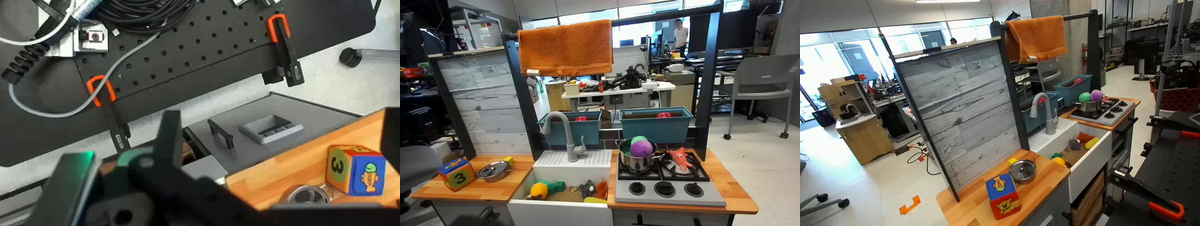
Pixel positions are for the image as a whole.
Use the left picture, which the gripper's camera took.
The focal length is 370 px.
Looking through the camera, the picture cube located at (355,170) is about 65 cm away.
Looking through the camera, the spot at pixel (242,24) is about 55 cm away.
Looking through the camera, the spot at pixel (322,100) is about 134 cm away.
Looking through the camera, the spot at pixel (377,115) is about 75 cm away.
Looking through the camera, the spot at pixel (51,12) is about 45 cm away.
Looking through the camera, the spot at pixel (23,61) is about 47 cm away.
